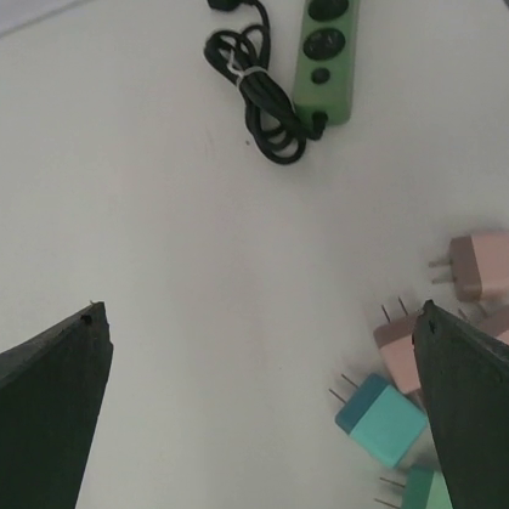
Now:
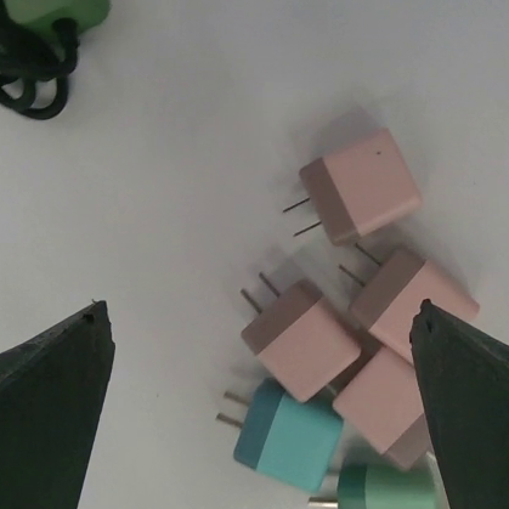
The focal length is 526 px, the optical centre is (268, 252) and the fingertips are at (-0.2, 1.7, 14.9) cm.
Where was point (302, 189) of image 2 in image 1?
[444, 258]
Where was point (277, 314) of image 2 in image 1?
[402, 325]
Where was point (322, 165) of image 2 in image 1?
[469, 239]
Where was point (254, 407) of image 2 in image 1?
[361, 389]
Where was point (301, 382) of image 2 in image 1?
[407, 377]
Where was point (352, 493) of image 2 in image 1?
[421, 477]
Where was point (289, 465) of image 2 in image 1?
[378, 437]
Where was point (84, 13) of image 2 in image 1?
[334, 115]
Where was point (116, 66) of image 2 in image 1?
[339, 155]
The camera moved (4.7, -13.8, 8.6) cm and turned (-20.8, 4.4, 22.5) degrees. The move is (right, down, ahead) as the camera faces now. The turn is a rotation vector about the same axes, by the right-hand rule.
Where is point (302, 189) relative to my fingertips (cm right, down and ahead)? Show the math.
Same point in image 1: (444, 258)
Lens distortion: small
With the camera's turn undone = (444, 258) rotated by (20.8, -4.4, -22.5) degrees = (363, -1)
Parallax in y = -1 - 189 = -190 px
Pixels from centre = -1 - 252 = -253 px
Depth = (focal length * move down - pixels from centre * move ahead) / parallax = (526 * (-13.8) - (-253) * 8.6) / (-190) = (-7258.8 - (-2175.8)) / (-190) = -5083 / (-190) = 26.8 cm
Right of the camera = (x - centre x) * depth / focal length = (302 - 268) * 26.8 / 526 = 1.7 cm
Down from the camera = (y - centre y) * depth / focal length = (189 - 252) * 26.8 / 526 = -3.2 cm
Offset = (right, down, depth) - fingertips = (1.7, -3.2, 26.8) - (-0.2, 1.7, 14.9) = (1.9, -4.9, 11.9) cm
Between the fingers? no
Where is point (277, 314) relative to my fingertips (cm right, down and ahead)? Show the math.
Same point in image 1: (402, 325)
Lens distortion: small
With the camera's turn undone = (402, 325) rotated by (20.8, -4.4, -22.5) degrees = (344, 86)
Parallax in y = 86 - 314 = -228 px
Pixels from centre = 86 - 252 = -166 px
Depth = (focal length * move down - pixels from centre * move ahead) / parallax = (526 * (-13.8) - (-166) * 8.6) / (-228) = (-7258.8 - (-1427.6)) / (-228) = -5831.2 / (-228) = 25.6 cm
Right of the camera = (x - centre x) * depth / focal length = (277 - 268) * 25.6 / 526 = 0.4 cm
Down from the camera = (y - centre y) * depth / focal length = (314 - 252) * 25.6 / 526 = 3.0 cm
Offset = (right, down, depth) - fingertips = (0.4, 3.0, 25.6) - (-0.2, 1.7, 14.9) = (0.6, 1.3, 10.7) cm
Between the fingers? no
